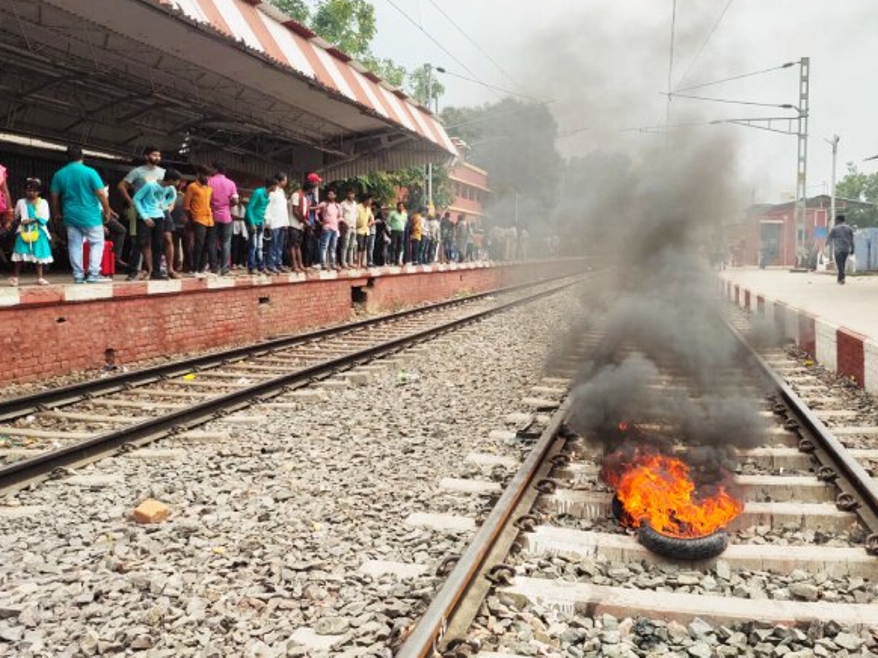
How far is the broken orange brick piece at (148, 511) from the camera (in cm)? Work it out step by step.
Endpoints: (130, 515), (171, 512)
Real size ≈ 21.7 cm
Apparent size = √((171 − 130)² + (515 − 512)²) = 41 px
Focal length ≈ 680 px
Depth = focal length × real size ÷ apparent size = 680 × 21.7 ÷ 41 = 359.9 cm
